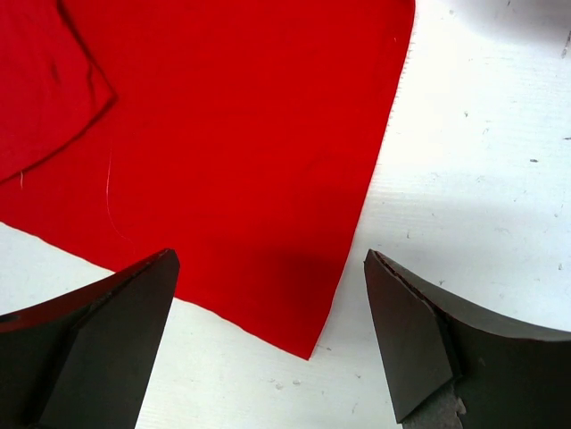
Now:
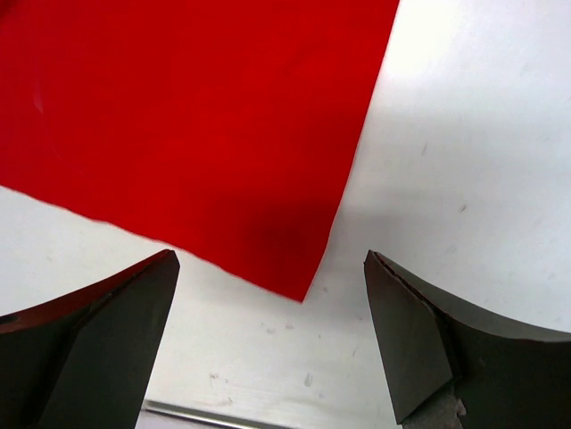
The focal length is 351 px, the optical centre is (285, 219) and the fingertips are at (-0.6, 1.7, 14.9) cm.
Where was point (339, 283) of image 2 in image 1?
[342, 344]
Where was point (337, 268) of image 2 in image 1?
[341, 330]
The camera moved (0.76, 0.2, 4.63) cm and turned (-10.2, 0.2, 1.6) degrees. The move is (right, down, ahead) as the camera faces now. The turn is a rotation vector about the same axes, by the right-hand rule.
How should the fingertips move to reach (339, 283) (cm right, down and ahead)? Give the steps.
Same point in image 1: (342, 344)
Lens distortion: small
With the camera's turn undone = (342, 344) rotated by (10.2, -0.2, -1.6) degrees = (341, 276)
Parallax in y = 276 - 283 = -7 px, too small to triangulate
Depth ≈ 23.2 cm
Right of the camera = (x - centre x) × depth / focal length = (339 - 285) × 23.2 / 351 = 3.6 cm
Down from the camera = (y - centre y) × depth / focal length = (283 - 219) × 23.2 / 351 = 4.2 cm
Offset = (right, down, depth) - fingertips = (3.6, 4.2, 23.2) - (-0.6, 1.7, 14.9) = (4.2, 2.5, 8.3) cm
Would the fingertips close on that exact spot? no
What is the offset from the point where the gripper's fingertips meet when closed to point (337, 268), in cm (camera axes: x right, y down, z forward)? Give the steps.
Same point in image 1: (341, 330)
Lens distortion: small
With the camera's turn undone = (341, 330) rotated by (10.2, -0.2, -1.6) degrees = (340, 263)
Parallax in y = 263 - 268 = -5 px, too small to triangulate
Depth ≈ 22.8 cm
Right of the camera = (x - centre x) × depth / focal length = (337 - 285) × 22.8 / 351 = 3.4 cm
Down from the camera = (y - centre y) × depth / focal length = (268 - 219) × 22.8 / 351 = 3.2 cm
Offset = (right, down, depth) - fingertips = (3.4, 3.2, 22.8) - (-0.6, 1.7, 14.9) = (4.0, 1.5, 7.9) cm
Would the fingertips close on that exact spot? no
